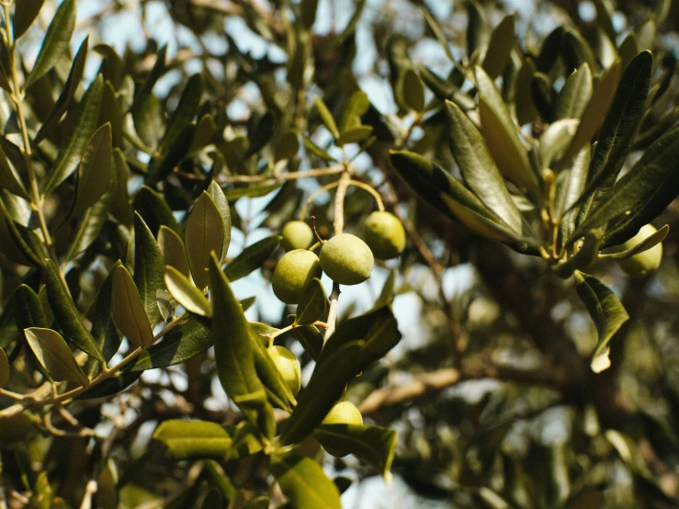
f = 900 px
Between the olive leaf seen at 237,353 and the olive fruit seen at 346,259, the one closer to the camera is the olive leaf.
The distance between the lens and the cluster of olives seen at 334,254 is 12.9 inches.
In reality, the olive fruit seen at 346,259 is 0.7 inches wide.
